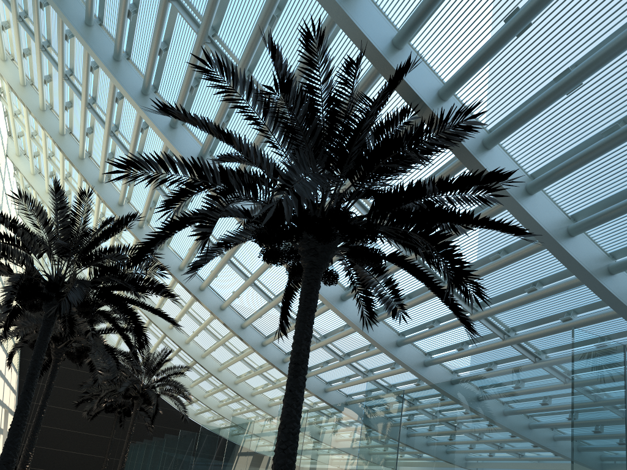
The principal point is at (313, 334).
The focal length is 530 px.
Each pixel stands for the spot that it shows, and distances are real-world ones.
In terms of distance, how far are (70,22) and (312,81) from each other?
8756mm

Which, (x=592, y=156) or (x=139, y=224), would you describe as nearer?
(x=592, y=156)

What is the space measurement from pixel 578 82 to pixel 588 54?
409mm

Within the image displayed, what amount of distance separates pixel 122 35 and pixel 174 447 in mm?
12778

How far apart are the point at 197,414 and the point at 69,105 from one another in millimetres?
22251

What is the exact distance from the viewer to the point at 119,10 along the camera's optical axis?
1095 centimetres

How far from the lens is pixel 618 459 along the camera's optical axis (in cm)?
359

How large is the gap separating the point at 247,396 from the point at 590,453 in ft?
71.1

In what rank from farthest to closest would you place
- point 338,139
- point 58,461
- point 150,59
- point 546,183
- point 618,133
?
point 58,461 > point 150,59 > point 546,183 > point 618,133 > point 338,139

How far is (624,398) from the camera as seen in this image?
3.74 metres

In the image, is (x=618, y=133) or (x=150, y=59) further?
(x=150, y=59)

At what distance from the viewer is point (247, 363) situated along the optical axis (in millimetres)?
21772

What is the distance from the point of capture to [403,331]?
45.6 feet

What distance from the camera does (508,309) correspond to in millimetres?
10447

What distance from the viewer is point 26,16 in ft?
48.9

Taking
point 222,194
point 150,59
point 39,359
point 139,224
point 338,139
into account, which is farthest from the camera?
point 139,224

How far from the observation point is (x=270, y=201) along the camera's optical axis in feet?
21.0

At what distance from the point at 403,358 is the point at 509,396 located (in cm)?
906

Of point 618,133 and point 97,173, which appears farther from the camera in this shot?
point 97,173

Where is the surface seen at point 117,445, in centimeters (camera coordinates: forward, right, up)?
(3353, -1233, -701)

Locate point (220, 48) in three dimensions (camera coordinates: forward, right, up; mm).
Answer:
(9961, -1731, 5332)

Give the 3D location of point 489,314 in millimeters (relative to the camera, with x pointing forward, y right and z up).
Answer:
(10841, 3575, 407)

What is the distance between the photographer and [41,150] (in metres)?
20.2
